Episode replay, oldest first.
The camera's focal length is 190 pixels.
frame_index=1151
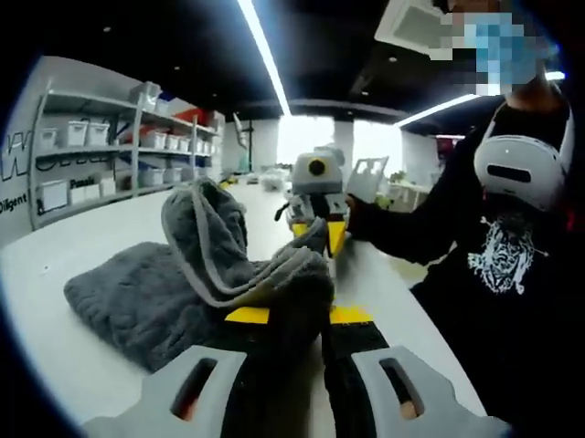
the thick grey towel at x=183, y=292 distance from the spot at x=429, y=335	0.23 metres
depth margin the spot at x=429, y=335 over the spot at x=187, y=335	0.02 metres
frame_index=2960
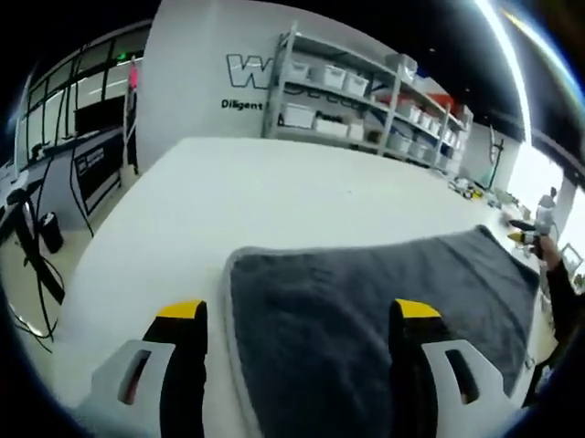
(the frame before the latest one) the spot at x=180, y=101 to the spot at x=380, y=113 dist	5.16 metres
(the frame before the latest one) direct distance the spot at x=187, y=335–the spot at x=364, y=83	4.37 metres
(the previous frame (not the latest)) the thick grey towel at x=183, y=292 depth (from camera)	0.15 metres
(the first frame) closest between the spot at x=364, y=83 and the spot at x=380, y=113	the spot at x=364, y=83
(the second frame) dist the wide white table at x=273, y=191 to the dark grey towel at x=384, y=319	0.28 metres
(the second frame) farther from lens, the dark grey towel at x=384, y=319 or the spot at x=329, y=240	the spot at x=329, y=240
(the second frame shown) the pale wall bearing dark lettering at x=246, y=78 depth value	1.88 metres
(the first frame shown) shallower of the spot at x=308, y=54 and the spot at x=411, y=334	the spot at x=411, y=334
